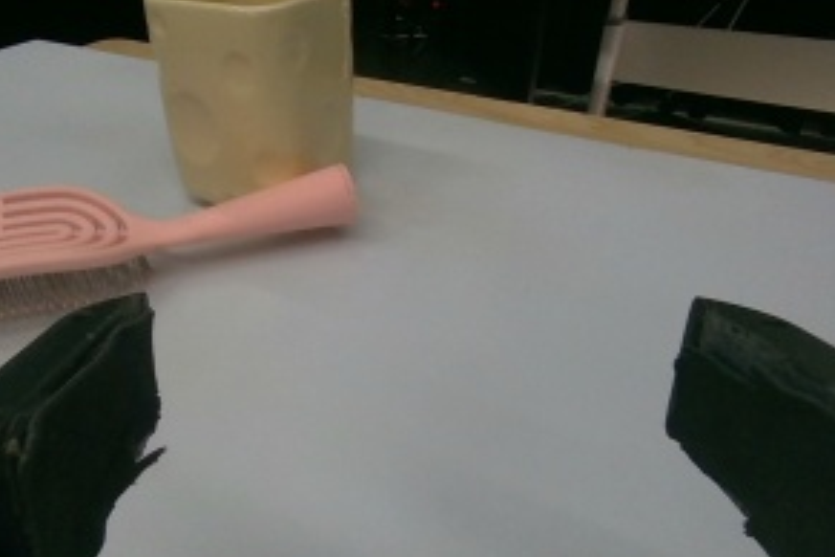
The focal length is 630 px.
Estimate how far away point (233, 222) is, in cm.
29.9
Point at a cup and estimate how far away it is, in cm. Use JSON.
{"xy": [251, 24], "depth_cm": 27.1}
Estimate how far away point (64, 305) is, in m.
0.283
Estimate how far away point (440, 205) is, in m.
0.350
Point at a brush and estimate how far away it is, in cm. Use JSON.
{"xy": [35, 251], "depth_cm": 26.4}
